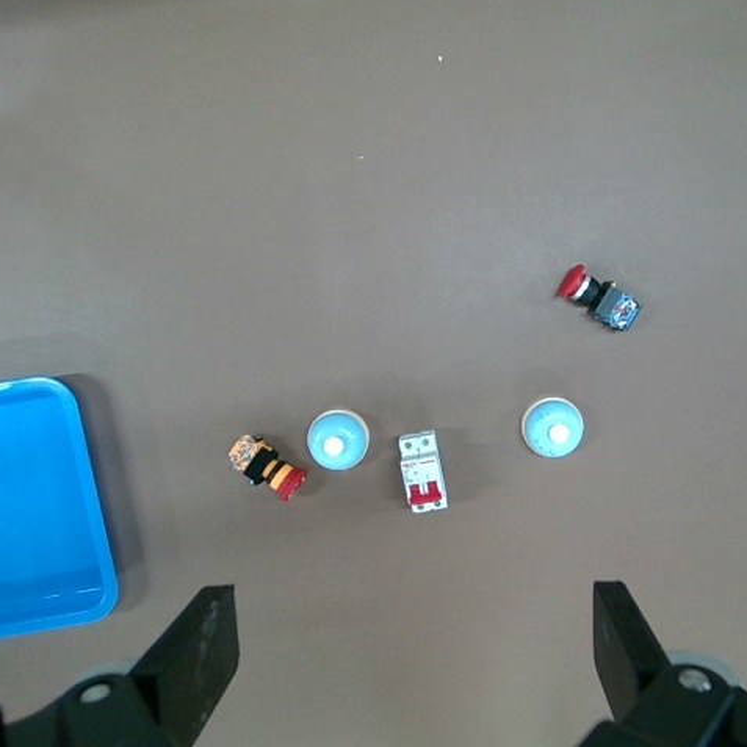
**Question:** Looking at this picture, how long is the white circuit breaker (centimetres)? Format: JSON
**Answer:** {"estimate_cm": 7.5}

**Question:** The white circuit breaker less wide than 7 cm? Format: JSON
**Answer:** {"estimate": true}

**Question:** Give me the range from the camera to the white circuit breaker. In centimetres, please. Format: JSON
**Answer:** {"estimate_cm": 60.6}

